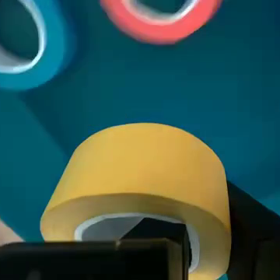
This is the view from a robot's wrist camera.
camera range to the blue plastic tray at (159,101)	18.0 cm
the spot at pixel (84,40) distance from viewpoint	16.3 cm
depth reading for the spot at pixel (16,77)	16.1 cm
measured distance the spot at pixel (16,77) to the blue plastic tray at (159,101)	8.9 cm
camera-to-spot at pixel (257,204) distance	7.5 cm
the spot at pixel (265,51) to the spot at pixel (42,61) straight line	14.0 cm
